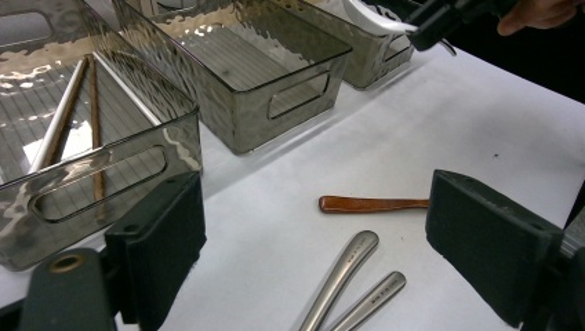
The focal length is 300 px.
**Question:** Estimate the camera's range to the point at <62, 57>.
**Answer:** Its depth is about 359 millimeters.

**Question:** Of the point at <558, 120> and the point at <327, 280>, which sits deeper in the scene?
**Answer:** Probably the point at <558, 120>.

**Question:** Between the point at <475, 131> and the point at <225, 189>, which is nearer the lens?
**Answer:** The point at <225, 189> is nearer.

